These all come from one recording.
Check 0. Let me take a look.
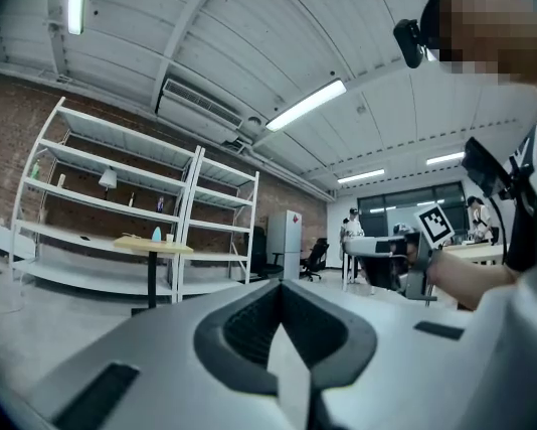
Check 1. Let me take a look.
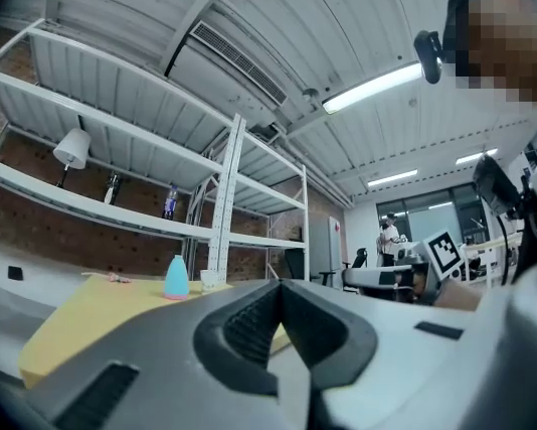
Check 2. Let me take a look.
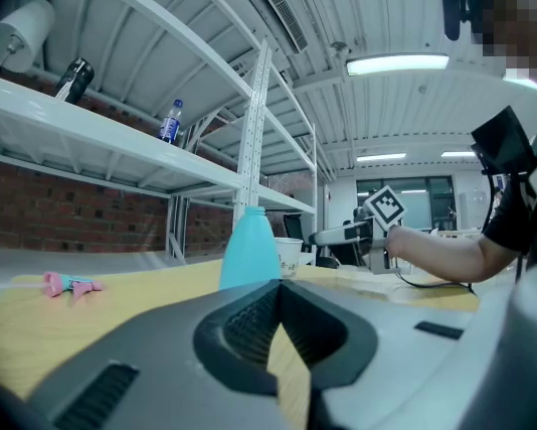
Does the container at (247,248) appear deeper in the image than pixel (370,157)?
No
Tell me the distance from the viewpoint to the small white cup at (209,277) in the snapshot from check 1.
Roughly 0.56 m.
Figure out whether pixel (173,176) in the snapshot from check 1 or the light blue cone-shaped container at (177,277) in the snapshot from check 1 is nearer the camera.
The light blue cone-shaped container at (177,277) in the snapshot from check 1 is closer.
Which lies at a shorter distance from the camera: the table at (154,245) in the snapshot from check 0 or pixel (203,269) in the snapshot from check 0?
The table at (154,245) in the snapshot from check 0.
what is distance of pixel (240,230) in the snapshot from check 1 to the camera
Approximately 1.78 m.
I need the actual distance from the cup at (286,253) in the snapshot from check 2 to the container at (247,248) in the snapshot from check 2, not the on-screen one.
Roughly 0.15 m in a straight line.
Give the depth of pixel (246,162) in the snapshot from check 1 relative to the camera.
I'd estimate 1.60 m.
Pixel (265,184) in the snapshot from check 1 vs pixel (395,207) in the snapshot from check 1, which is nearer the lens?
Pixel (265,184) in the snapshot from check 1 is closer to the camera.
